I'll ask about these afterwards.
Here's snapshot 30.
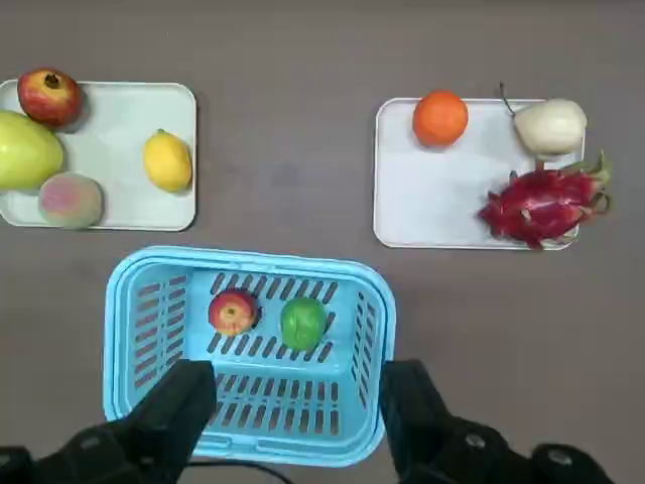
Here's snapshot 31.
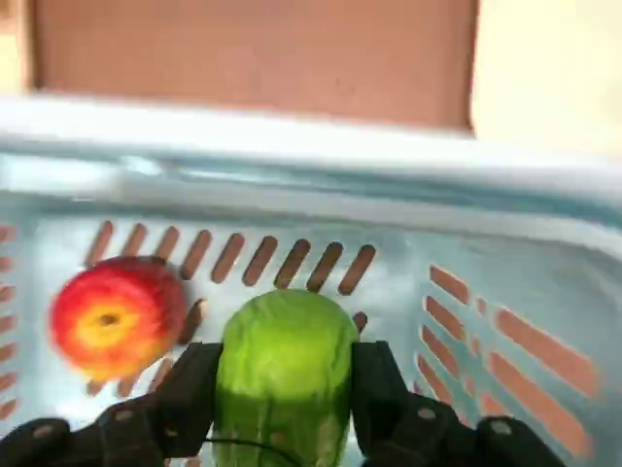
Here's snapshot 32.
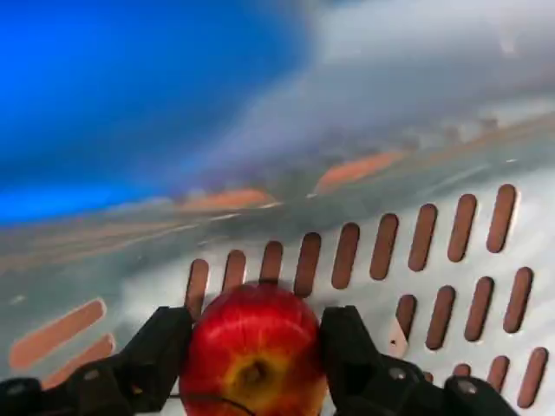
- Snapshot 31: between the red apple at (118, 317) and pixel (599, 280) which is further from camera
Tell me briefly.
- The red apple at (118, 317), by depth.
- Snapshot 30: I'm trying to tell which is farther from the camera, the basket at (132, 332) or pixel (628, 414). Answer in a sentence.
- The farther one is pixel (628, 414).
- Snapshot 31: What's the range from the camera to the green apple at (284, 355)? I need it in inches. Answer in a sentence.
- It's 4.7 inches away.
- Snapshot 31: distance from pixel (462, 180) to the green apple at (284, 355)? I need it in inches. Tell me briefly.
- ~3.1 inches
